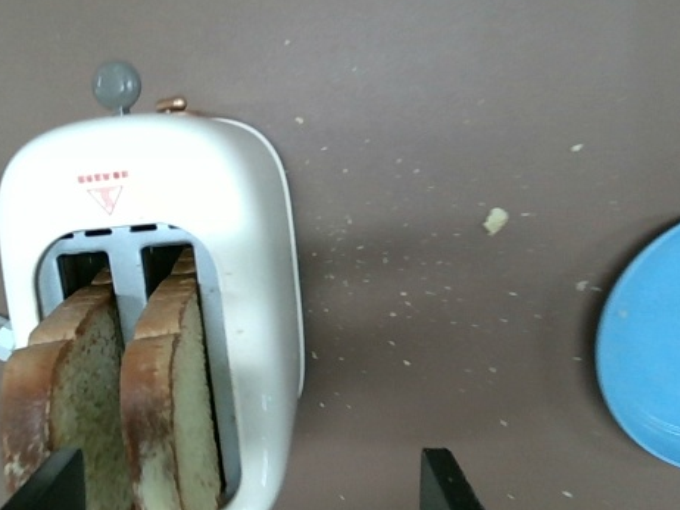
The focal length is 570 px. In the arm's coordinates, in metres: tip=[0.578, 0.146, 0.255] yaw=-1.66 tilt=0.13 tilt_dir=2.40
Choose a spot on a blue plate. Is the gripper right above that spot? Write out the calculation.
Blue plate: pixel (676, 343)
Going straight down, the gripper lands at: (295, 296)
Gap right in the picture ≈ 0.270 m
Gap up in the picture ≈ -0.060 m
Picture right, in the arm's axes = (cos(yaw), sin(yaw)) = (cos(-1.66), sin(-1.66)) = (-0.089, -0.996)
Picture up, in the arm's axes = (-sin(yaw), cos(yaw)) = (0.996, -0.089)
Move = gap right * picture right + gap up * picture up = 0.270 * (-0.089, -0.996) + (-0.060) * (0.996, -0.089) = (-0.084, -0.264) m
New position = tip + move = (0.578, 0.146) + (-0.084, -0.264) = (0.494, -0.118) m
Distance to move = sqrt((-0.084)^2 + (-0.264)^2) = 0.277 m
Lined up (within 0.02 m)? 0.277 >= 0.02, so no
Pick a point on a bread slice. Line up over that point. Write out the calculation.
Bread slice: pixel (165, 387)
Going straight down, the gripper lands at: (295, 296)
Gap right in the picture ≈ -0.038 m
Gap up in the picture ≈ 0.003 m
Picture right, in the arm's axes = (cos(yaw), sin(yaw)) = (cos(-1.66), sin(-1.66)) = (-0.089, -0.996)
Picture up, in the arm's axes = (-sin(yaw), cos(yaw)) = (0.996, -0.089)
Move = gap right * picture right + gap up * picture up = -0.038 * (-0.089, -0.996) + 0.003 * (0.996, -0.089) = (0.006, 0.038) m
New position = tip + move = (0.578, 0.146) + (0.006, 0.038) = (0.584, 0.184) m
Distance to move = sqrt(0.006^2 + 0.038^2) = 0.038 m
Already lined up (within 0.02 m)? 0.038 >= 0.02, so no
